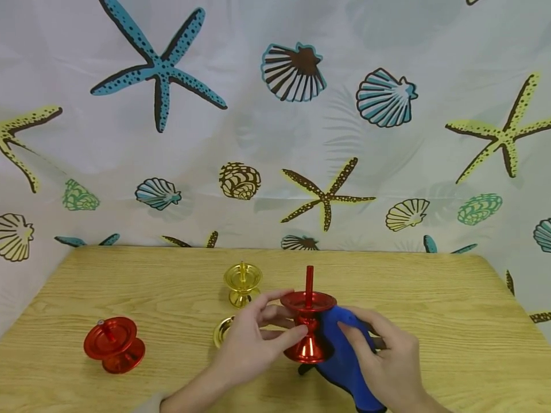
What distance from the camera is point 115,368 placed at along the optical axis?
20.24 inches

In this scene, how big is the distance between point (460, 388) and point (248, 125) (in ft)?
1.95

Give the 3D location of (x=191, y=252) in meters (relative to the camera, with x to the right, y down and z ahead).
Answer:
(-0.200, 0.122, 0.736)

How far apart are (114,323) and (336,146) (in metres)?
0.48

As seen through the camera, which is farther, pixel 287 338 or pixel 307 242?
pixel 307 242

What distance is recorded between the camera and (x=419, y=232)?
2.291ft

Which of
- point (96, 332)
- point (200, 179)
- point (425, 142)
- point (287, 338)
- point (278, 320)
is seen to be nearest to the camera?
point (287, 338)

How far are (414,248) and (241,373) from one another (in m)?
0.56

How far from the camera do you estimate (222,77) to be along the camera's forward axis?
45.5cm

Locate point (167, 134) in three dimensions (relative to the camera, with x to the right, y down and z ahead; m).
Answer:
(-0.185, -0.136, 0.525)

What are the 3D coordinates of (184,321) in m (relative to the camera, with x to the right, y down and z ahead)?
(-0.170, 0.239, 0.578)

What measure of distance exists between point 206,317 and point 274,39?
532 millimetres

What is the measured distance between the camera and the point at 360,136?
517mm

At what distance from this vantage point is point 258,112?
0.49m

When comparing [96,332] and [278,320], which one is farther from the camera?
[96,332]

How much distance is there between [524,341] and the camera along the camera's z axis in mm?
563

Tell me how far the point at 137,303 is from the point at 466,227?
72.8 centimetres

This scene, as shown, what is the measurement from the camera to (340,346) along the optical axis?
382mm

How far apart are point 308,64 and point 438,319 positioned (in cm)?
56.8

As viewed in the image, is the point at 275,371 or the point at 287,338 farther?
the point at 275,371

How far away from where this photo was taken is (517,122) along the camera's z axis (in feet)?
1.63

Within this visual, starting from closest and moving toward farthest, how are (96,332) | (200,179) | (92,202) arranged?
(96,332) → (200,179) → (92,202)

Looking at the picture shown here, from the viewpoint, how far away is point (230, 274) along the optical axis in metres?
0.58
